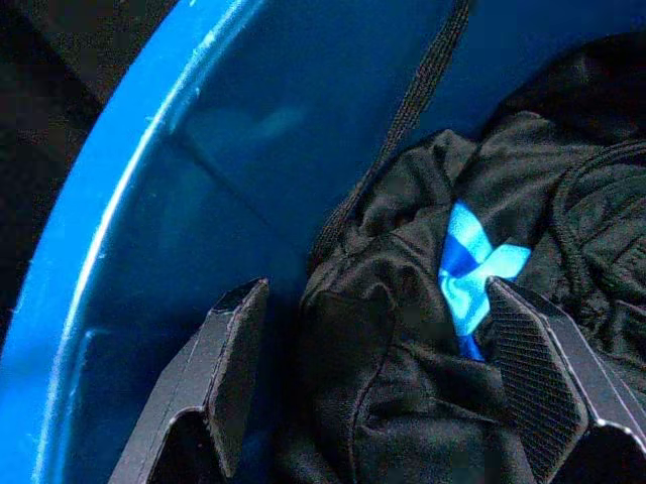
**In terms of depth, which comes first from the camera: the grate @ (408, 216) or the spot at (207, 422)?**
Not in this picture

**Find the real distance, not the image one, between the spot at (451, 347) and the spot at (17, 344). (Unit: cm) No need to be exact. Number only.**
13

**How much distance separates the camera from the spot at (228, 468)? (Unit: cm) No need to be exact. Number only.**
7

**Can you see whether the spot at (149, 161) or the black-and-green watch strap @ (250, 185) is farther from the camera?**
No black-and-green watch strap visible

